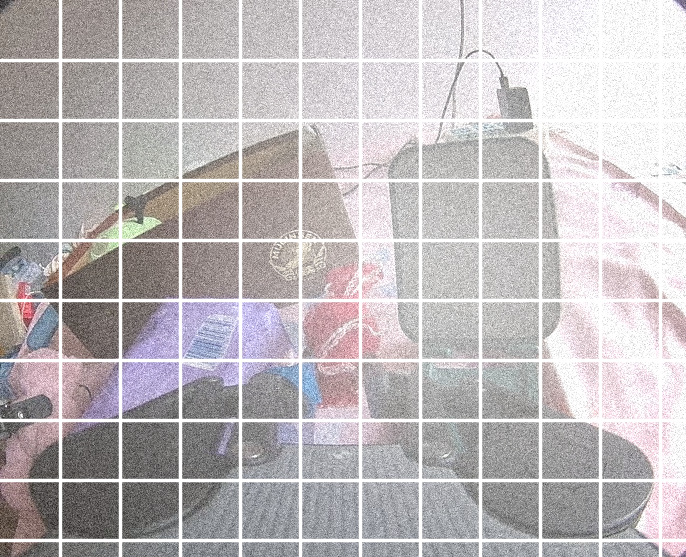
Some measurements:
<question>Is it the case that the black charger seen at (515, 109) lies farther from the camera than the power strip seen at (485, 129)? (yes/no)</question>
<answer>no</answer>
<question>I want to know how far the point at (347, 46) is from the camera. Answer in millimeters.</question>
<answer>492 mm</answer>
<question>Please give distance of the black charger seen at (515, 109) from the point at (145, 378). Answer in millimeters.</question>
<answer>501 mm</answer>
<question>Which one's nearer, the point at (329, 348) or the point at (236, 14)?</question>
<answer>the point at (329, 348)</answer>
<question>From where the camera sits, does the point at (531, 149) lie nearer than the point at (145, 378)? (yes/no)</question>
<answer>yes</answer>
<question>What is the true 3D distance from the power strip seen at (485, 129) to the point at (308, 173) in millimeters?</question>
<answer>362 mm</answer>
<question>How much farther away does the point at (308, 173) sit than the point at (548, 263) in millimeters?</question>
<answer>98 mm</answer>
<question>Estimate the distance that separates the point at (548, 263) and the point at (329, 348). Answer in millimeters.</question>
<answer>94 mm</answer>
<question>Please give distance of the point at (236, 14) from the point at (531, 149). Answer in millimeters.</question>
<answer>633 mm</answer>
